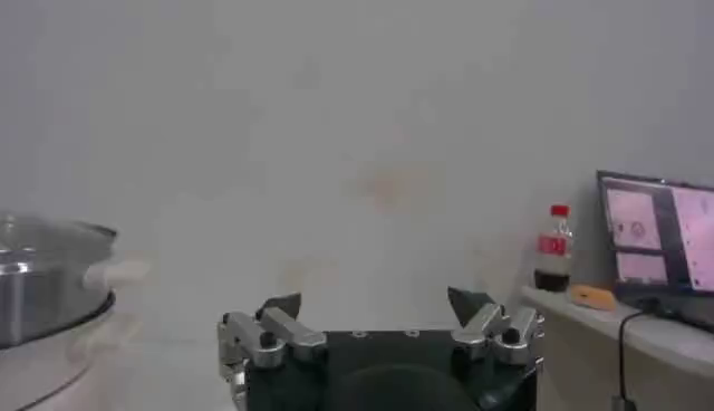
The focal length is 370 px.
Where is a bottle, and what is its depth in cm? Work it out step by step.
Pixel: (556, 237)
Edges: (538, 246), (571, 249)
Size in pixels = √((571 − 538)² + (249 − 246)²) = 33 px
Actual size ≈ 6.2 cm
Distance from the camera = focal length × actual size / size in pixels = 370 × 6.2 / 33 = 69.5 cm
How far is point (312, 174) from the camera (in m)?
0.70
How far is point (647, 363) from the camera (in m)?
0.58
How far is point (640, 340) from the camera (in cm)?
47.9
